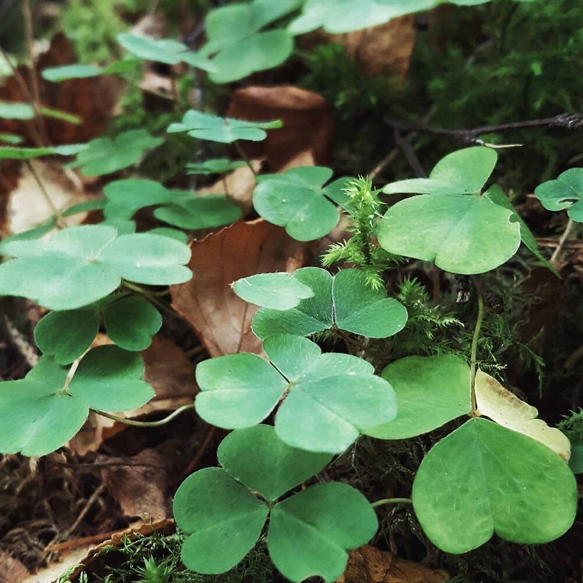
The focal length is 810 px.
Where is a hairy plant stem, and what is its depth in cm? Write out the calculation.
Location: (474, 350)
Edge pixels: (471, 414), (479, 292)
Size in pixels = √((479 − 471)² + (414 − 292)²) = 122 px
Physical size ≈ 2.3 cm
Depth = focal length × physical size / size in pixels = 810 × 2.3 / 122 = 15.3 cm
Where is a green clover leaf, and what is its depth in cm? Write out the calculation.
Location: (301, 390)
Edge pixels: (196, 379), (394, 404)
Size in pixels = √((394 − 196)² + (404 − 379)²) = 200 px
Physical size ≈ 3.3 cm
Depth = focal length × physical size / size in pixels = 810 × 3.3 / 200 = 13.4 cm
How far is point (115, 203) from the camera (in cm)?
20.1
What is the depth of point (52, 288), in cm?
16.0
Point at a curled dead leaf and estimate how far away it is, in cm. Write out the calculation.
Location: (224, 270)
Edge pixels: (198, 337), (269, 224)
Size in pixels = √((269 − 198)² + (337 − 224)²) = 133 px
Physical size ≈ 3.0 cm
Depth = focal length × physical size / size in pixels = 810 × 3.0 / 133 = 18.3 cm
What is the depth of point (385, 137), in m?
0.23
